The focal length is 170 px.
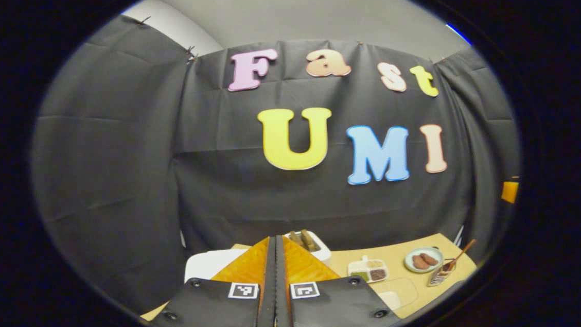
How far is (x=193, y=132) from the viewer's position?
810mm

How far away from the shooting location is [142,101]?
1.678 feet

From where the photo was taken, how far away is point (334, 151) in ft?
2.562

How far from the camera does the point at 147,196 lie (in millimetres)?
565

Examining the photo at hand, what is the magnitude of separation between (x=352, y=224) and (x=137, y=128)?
1.228m

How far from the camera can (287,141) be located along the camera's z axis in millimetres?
798

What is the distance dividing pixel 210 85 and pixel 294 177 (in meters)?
0.805

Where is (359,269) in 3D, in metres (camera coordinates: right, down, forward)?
(0.303, 0.496, 0.508)

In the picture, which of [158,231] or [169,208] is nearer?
[158,231]

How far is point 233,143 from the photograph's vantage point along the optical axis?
2.646 feet

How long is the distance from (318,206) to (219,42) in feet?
9.524

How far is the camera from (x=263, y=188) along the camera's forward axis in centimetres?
79.7

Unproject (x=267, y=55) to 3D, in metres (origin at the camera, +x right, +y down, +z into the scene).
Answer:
(-0.124, -0.760, 0.808)

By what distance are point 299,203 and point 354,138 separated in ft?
1.509

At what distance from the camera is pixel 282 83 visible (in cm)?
80.2

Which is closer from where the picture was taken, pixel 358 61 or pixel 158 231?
pixel 158 231

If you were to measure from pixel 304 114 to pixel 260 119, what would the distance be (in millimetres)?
227

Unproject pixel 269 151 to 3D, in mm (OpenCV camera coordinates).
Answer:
(-103, -69, 799)

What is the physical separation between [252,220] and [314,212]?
0.327 m

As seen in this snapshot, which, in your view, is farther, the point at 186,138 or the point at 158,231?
the point at 186,138

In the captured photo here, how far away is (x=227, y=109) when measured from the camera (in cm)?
81.3
